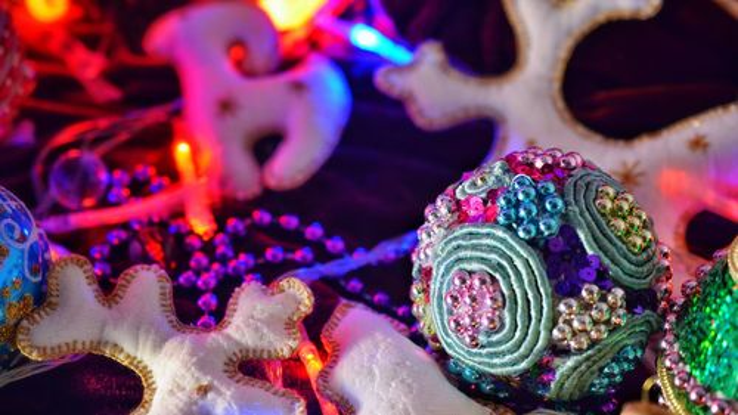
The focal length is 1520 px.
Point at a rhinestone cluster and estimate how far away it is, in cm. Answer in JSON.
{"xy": [545, 163], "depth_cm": 47.1}
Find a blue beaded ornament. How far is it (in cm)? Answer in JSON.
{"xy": [538, 281], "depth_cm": 45.1}
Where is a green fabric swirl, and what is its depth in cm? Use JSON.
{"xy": [514, 288], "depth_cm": 45.3}
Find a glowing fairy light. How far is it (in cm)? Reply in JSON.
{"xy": [194, 192], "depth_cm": 60.0}
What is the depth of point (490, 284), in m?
0.456
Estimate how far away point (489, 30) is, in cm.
65.6
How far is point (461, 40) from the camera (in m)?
0.656
